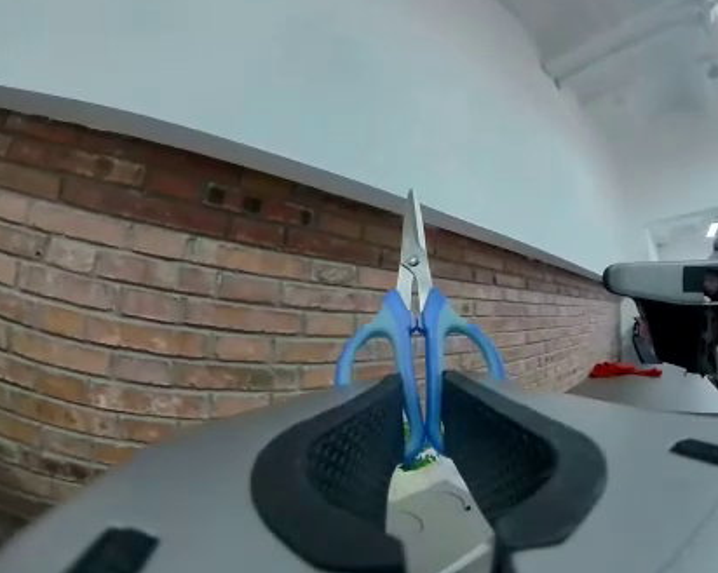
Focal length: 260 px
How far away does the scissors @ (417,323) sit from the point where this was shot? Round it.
13cm
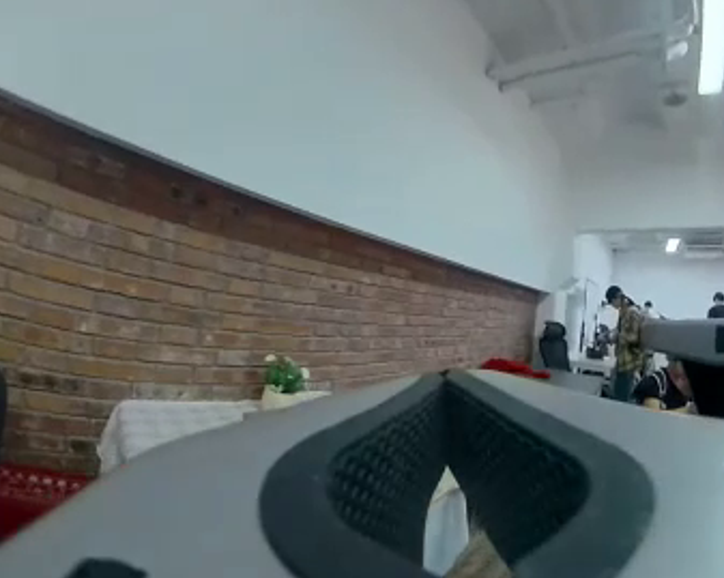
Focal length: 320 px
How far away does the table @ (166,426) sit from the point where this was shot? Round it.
83cm
